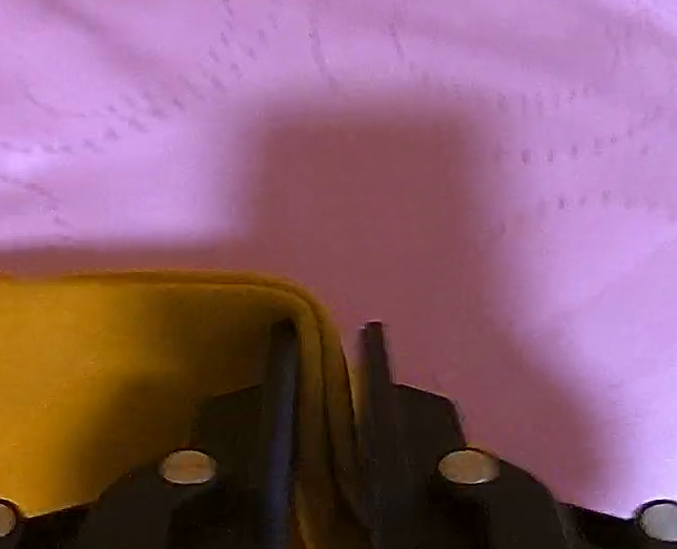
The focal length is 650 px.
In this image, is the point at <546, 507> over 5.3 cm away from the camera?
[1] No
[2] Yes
[2] Yes

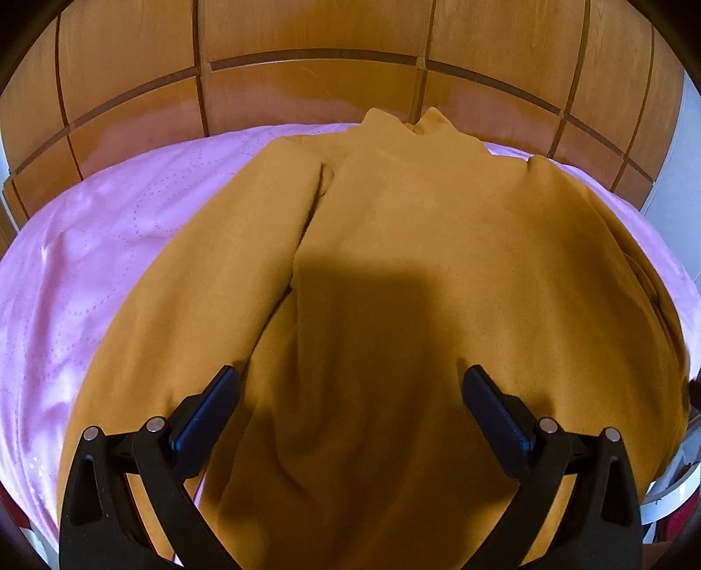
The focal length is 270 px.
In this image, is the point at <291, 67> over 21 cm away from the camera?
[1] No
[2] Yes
[2] Yes

